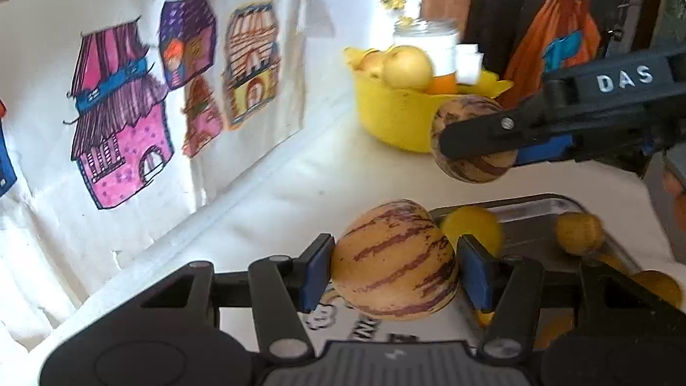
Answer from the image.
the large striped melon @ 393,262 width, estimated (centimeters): 4.3
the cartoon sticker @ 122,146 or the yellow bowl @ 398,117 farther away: yellow bowl
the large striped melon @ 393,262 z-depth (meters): 0.121
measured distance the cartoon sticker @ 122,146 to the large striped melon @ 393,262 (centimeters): 18.8
